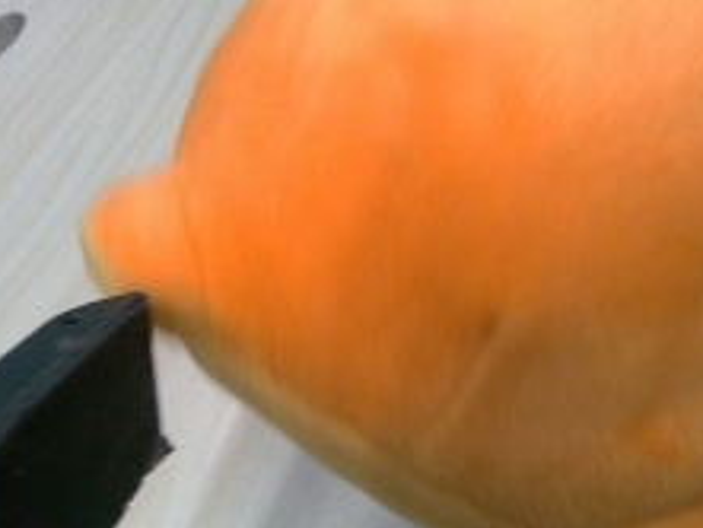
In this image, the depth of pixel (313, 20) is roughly 9 centimeters.
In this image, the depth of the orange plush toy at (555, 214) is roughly 8 centimeters.
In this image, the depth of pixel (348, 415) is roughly 8 centimeters.
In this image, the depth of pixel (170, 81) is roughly 30 centimeters.
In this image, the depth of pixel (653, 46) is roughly 8 centimeters.
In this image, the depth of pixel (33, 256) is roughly 27 centimeters.
